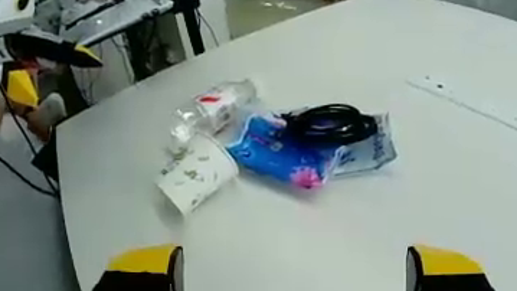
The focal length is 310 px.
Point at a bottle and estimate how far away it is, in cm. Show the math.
Position in the image: (209, 111)
Opposite edges: (201, 95), (221, 130)
Size in the image = sqrt((221 - 201)^2 + (130 - 95)^2) = 40 px
Actual size ≈ 5.8 cm
Depth = focal length * actual size / size in the image = 310 * 5.8 / 40 = 45.0 cm
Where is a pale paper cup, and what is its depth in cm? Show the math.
Position in the image: (203, 166)
Opposite edges: (180, 155), (212, 192)
Size in the image = sqrt((212 - 180)^2 + (192 - 155)^2) = 49 px
Actual size ≈ 5.3 cm
Depth = focal length * actual size / size in the image = 310 * 5.3 / 49 = 33.5 cm
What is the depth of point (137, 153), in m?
0.427
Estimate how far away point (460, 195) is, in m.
0.296
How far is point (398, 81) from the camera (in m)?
0.512
